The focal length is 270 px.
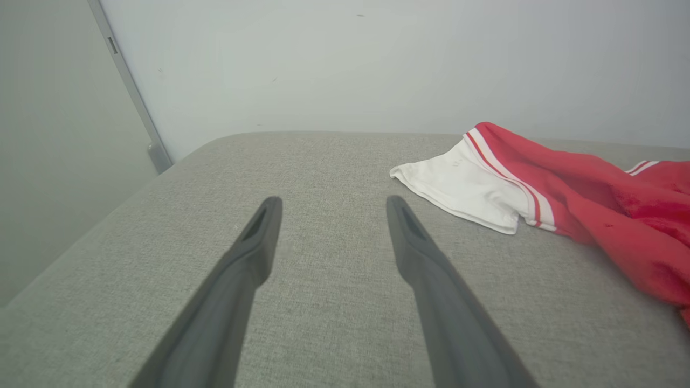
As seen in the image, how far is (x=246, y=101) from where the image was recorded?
65.3 cm

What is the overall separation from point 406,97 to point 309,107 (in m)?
0.224

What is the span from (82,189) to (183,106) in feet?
0.989

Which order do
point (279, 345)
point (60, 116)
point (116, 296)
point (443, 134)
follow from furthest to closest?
point (60, 116)
point (443, 134)
point (116, 296)
point (279, 345)

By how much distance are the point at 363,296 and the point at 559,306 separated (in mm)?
131

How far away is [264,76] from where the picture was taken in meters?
0.606

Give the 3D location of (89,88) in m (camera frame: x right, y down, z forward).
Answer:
(-0.576, -0.224, 0.574)

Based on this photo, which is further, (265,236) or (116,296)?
(116,296)

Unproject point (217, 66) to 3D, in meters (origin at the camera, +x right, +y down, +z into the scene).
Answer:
(-0.295, -0.282, 0.614)

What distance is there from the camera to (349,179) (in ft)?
1.005

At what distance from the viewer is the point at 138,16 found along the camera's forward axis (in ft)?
1.891

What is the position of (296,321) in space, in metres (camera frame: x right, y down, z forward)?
(-0.031, 0.092, 0.178)

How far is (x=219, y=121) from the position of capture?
2.310ft

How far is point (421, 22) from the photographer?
0.486m

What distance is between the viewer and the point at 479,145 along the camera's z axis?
0.317m

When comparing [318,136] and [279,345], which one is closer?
[279,345]

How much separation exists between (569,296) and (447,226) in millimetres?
96

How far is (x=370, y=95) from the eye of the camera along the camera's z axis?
0.585 m

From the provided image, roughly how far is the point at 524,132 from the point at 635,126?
21.7 cm

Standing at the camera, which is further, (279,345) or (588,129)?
(588,129)

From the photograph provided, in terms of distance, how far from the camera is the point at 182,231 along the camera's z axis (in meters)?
0.260

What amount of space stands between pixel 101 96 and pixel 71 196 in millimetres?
242

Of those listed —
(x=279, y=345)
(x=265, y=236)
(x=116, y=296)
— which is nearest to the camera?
(x=265, y=236)
